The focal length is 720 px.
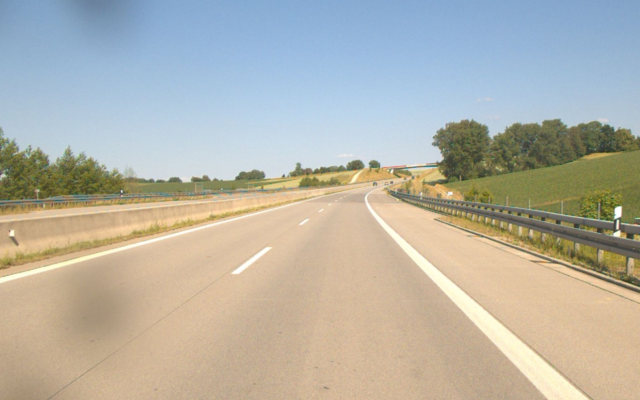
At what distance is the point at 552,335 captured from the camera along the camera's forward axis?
7.58 meters

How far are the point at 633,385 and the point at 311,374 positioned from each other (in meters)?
2.60

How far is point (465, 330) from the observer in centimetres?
786

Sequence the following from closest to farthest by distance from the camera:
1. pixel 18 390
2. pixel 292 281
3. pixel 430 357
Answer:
pixel 18 390, pixel 430 357, pixel 292 281

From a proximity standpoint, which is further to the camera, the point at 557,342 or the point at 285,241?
the point at 285,241

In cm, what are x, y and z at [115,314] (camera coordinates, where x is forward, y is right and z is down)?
(894, -249, 133)

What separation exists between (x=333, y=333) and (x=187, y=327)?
1.62m

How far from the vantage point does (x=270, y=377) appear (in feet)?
19.3

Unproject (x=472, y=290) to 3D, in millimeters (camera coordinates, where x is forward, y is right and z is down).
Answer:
(11065, 2359, 1331)

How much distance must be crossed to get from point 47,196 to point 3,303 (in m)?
55.0

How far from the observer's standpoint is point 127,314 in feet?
29.3

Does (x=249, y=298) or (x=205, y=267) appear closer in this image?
(x=249, y=298)

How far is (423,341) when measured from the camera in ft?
24.1

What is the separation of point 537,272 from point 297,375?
8.62 metres

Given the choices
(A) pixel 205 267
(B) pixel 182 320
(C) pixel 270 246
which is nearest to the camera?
(B) pixel 182 320

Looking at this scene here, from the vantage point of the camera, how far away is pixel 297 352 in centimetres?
682

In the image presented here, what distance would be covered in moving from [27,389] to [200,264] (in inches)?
355

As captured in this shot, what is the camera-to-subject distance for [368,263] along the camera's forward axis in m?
15.1

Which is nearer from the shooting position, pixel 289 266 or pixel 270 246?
pixel 289 266

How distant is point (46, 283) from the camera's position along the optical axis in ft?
38.1

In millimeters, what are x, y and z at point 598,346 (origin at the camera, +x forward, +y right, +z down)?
(7116, 2801, 1406)

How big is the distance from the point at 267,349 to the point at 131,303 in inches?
129

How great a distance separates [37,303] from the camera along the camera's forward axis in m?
9.76
